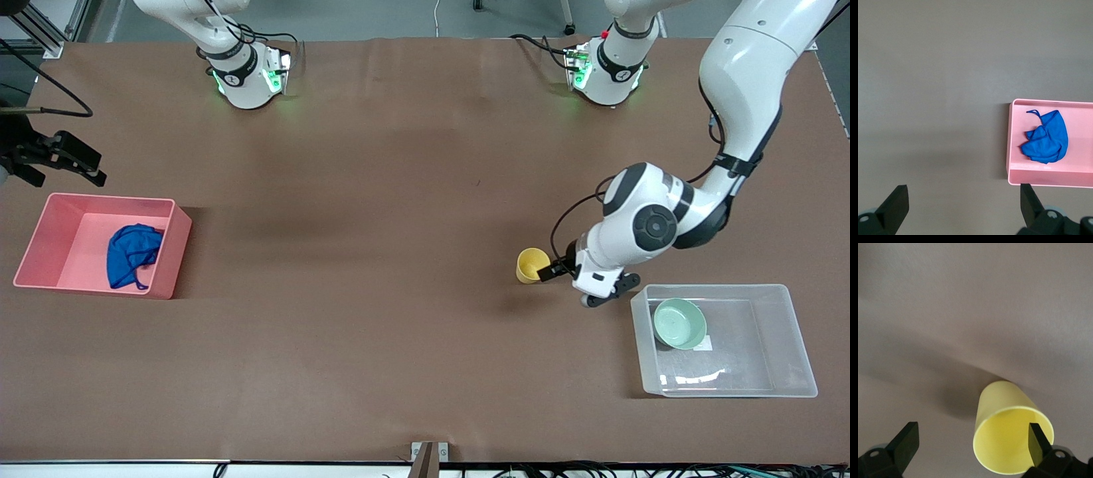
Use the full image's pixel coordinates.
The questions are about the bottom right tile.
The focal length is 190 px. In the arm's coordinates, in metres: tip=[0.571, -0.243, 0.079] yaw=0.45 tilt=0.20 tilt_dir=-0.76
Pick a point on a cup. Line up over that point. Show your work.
Cup: at (1011, 440)
Spot straight below the gripper: (973, 434)
Gap right in the picture: about 0.043 m
Gap up in the picture: about -0.041 m
Picture right, in the arm's axes = (cos(yaw), sin(yaw)) = (cos(0.45), sin(0.45)) = (0.900, 0.435)
Picture up, in the arm's axes = (-sin(yaw), cos(yaw)) = (-0.435, 0.900)
Move = gap right * picture right + gap up * picture up = 0.043 * (0.900, 0.435) + (-0.041) * (-0.435, 0.900) = (0.057, -0.018) m
Goal = tip + move = (0.571, -0.243) + (0.057, -0.018) = (0.628, -0.261) m
Distance to move = sqrt(0.057^2 + (-0.018)^2) = 0.060 m
Lined up to begin with (within 0.02 m)? 0.060 >= 0.02, so no
